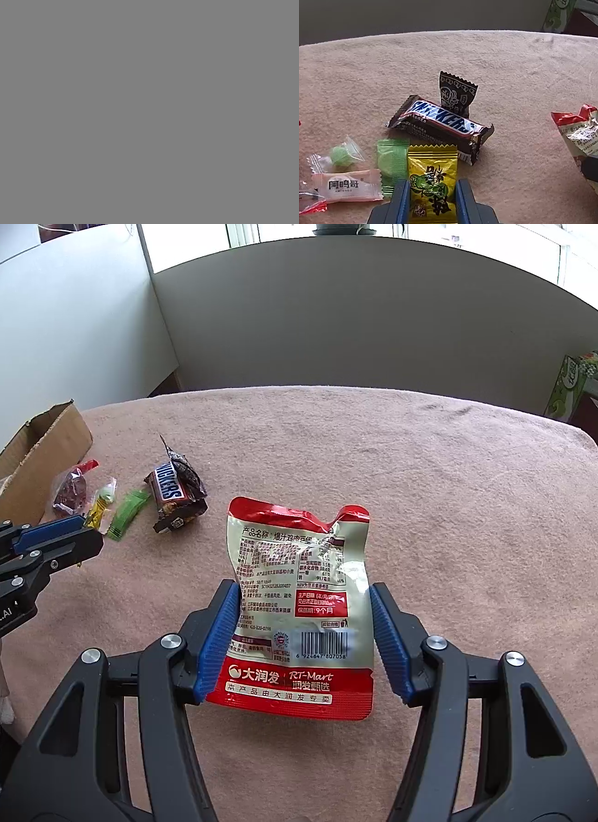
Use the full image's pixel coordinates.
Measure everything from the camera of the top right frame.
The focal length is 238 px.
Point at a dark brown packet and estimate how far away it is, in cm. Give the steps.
Position in the image: (457, 96)
Edges: (439, 89), (472, 100)
Apparent size = sqrt((472 - 439)^2 + (100 - 89)^2) = 35 px
Real size ≈ 2.6 cm
Depth = focal length * real size / apparent size = 238 * 2.6 / 35 = 17.7 cm
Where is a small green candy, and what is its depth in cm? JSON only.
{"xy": [341, 156], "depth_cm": 15.2}
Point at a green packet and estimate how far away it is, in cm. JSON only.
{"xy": [393, 164], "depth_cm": 16.2}
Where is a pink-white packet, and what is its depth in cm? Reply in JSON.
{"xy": [347, 185], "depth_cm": 14.5}
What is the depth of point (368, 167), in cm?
16.3
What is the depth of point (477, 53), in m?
0.271
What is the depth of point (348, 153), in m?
0.154
